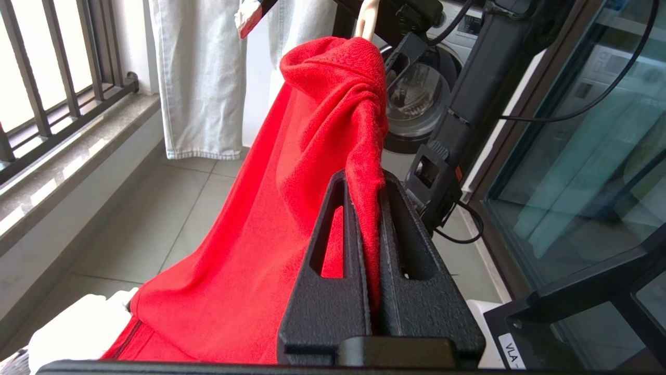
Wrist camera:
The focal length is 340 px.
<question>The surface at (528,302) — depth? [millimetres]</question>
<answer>About 294 millimetres</answer>
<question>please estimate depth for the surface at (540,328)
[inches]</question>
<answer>About 11.5 inches</answer>
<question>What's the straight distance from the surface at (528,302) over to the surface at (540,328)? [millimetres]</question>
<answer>About 24 millimetres</answer>
